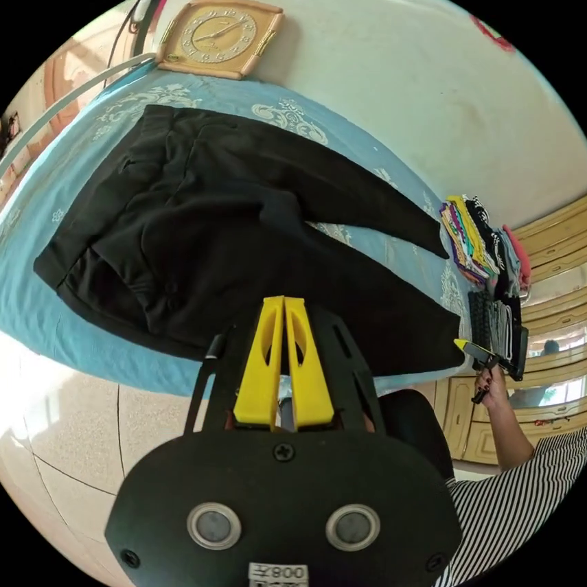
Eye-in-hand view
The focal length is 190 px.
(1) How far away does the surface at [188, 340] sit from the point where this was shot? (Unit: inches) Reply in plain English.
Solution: The camera sees the surface at [188, 340] at a depth of 11.7 inches.
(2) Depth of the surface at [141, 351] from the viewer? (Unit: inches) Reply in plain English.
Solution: The camera is separated from the surface at [141, 351] by 10.2 inches.
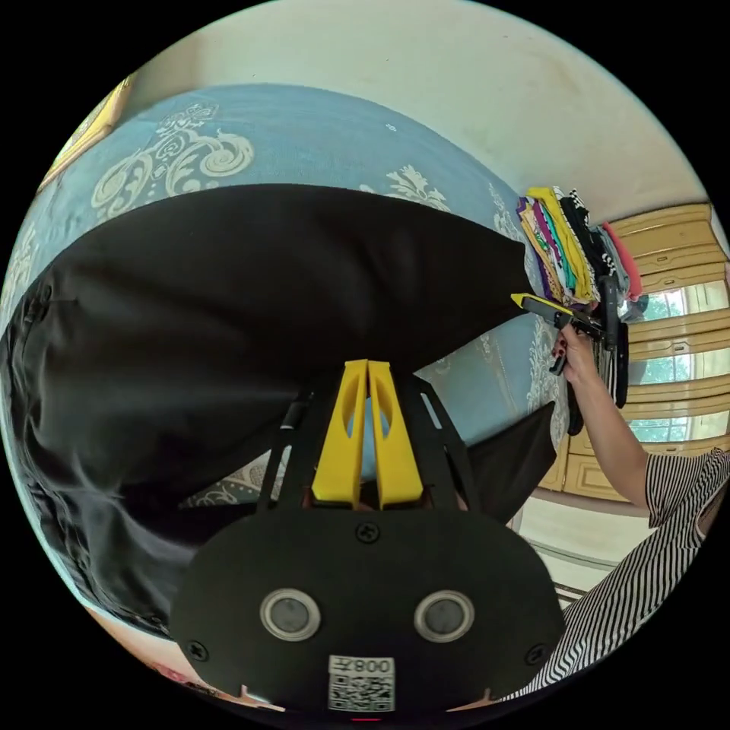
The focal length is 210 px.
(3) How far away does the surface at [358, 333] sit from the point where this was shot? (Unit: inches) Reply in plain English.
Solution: The camera sees the surface at [358, 333] at a depth of 12.7 inches.
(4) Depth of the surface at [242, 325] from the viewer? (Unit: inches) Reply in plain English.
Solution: The camera is separated from the surface at [242, 325] by 9.6 inches.
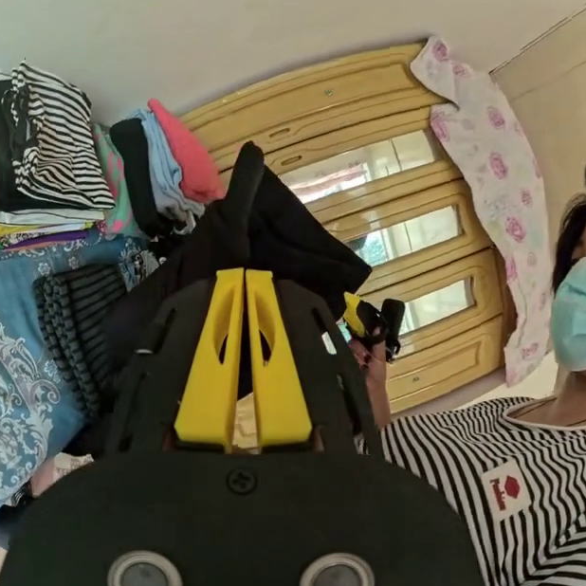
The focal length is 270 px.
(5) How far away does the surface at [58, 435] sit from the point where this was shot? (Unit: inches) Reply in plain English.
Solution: The camera sees the surface at [58, 435] at a depth of 23.7 inches.
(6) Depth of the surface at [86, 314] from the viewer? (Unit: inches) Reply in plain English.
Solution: The camera is separated from the surface at [86, 314] by 32.1 inches.
